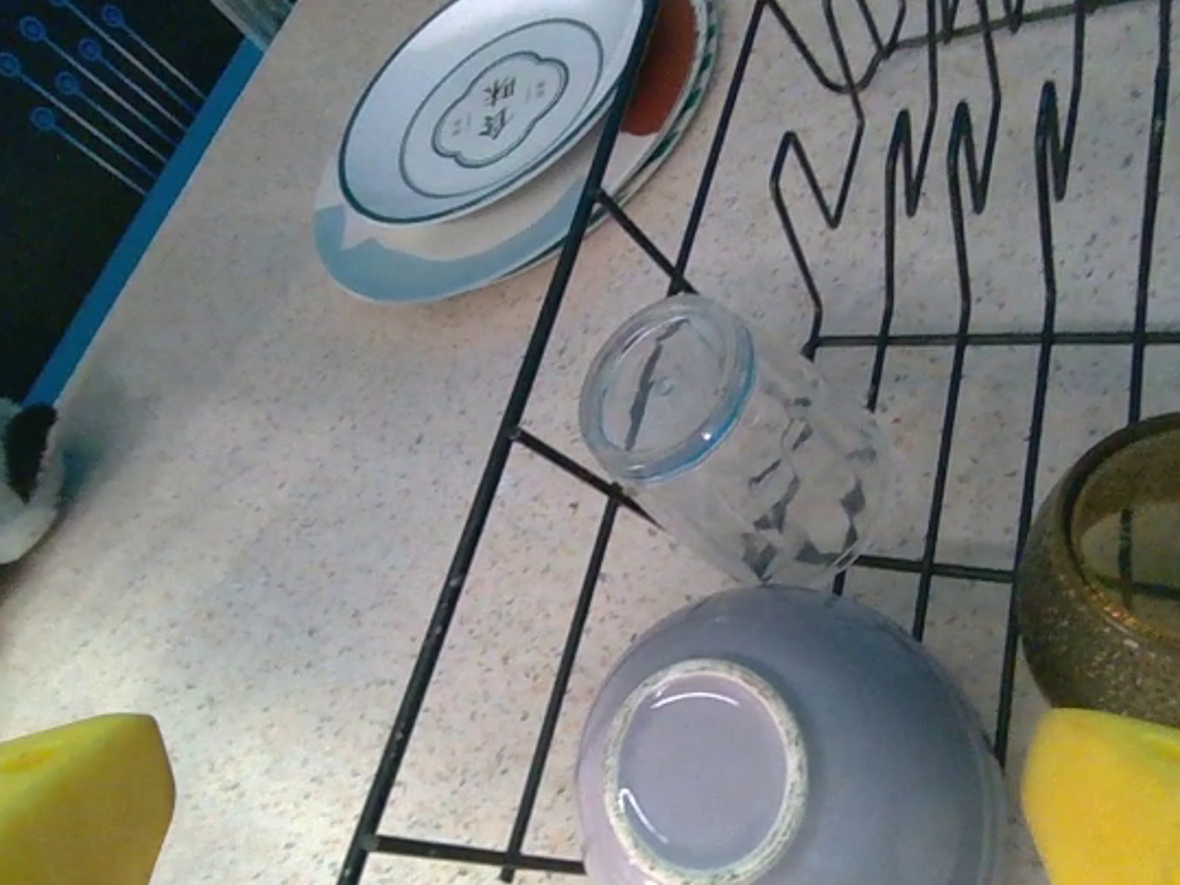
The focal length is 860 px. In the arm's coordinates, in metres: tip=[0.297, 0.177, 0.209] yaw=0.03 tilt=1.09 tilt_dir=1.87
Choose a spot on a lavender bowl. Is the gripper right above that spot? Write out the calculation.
Lavender bowl: pixel (789, 787)
Spot straight below the gripper: (852, 864)
Gap right in the image: about -0.009 m
Gap up in the image: about 0.014 m
Image right, in the arm's axes = (cos(yaw), sin(yaw)) = (cos(0.03), sin(0.03)) = (1.000, 0.030)
Image up, in the arm's axes = (-sin(yaw), cos(yaw)) = (-0.030, 1.000)
Move = gap right * image right + gap up * image up = -0.009 * (1.000, 0.030) + 0.014 * (-0.030, 1.000) = (-0.009, 0.014) m
Target = tip + move = (0.297, 0.177) + (-0.009, 0.014) = (0.288, 0.191) m
Distance to move = sqrt((-0.009)^2 + 0.014^2) = 0.017 m
Lined up (within 0.02 m)? 0.017 < 0.02, so yes
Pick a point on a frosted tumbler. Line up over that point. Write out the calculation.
Frosted tumbler: pixel (722, 431)
Spot straight below the gripper: (852, 864)
Gap right in the image: about -0.011 m
Gap up in the image: about 0.099 m
Image right, in the arm's axes = (cos(yaw), sin(yaw)) = (cos(0.03), sin(0.03)) = (1.000, 0.030)
Image up, in the arm's axes = (-sin(yaw), cos(yaw)) = (-0.030, 1.000)
Move = gap right * image right + gap up * image up = -0.011 * (1.000, 0.030) + 0.099 * (-0.030, 1.000) = (-0.014, 0.099) m
Target = tip + move = (0.297, 0.177) + (-0.014, 0.099) = (0.283, 0.276) m
Distance to move = sqrt((-0.014)^2 + 0.099^2) = 0.100 m
Already lined up (within 0.02 m)? 0.100 >= 0.02, so no
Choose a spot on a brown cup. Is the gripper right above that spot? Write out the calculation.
Brown cup: pixel (1150, 564)
Spot straight below the gripper: (852, 864)
Gap right in the image: about 0.080 m
Gap up in the image: about 0.076 m
Image right, in the arm's axes = (cos(yaw), sin(yaw)) = (cos(0.03), sin(0.03)) = (1.000, 0.030)
Image up, in the arm's axes = (-sin(yaw), cos(yaw)) = (-0.030, 1.000)
Move = gap right * image right + gap up * image up = 0.080 * (1.000, 0.030) + 0.076 * (-0.030, 1.000) = (0.078, 0.078) m
Target = tip + move = (0.297, 0.177) + (0.078, 0.078) = (0.375, 0.255) m
Distance to move = sqrt(0.078^2 + 0.078^2) = 0.110 m
Lined up (within 0.02 m)? 0.110 >= 0.02, so no
